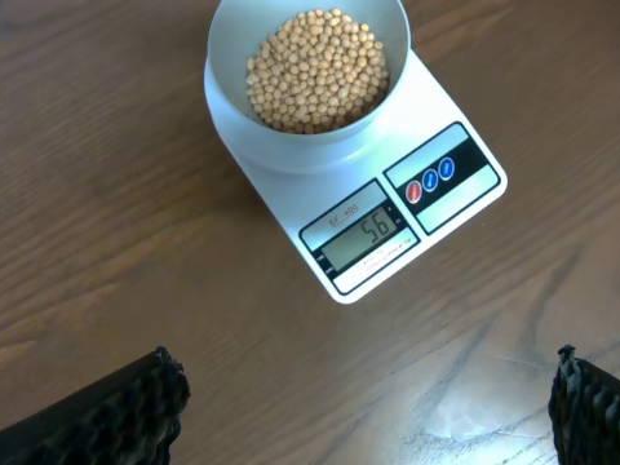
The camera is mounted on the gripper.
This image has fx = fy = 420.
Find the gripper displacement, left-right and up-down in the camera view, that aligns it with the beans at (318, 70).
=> Left: 0.035 meters, up: 0.047 meters
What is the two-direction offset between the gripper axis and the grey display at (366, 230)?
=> Left: 0.003 meters, down: 0.056 meters
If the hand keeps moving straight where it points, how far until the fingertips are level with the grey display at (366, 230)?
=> Around 0.194 meters
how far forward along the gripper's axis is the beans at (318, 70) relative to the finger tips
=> Around 0.228 meters
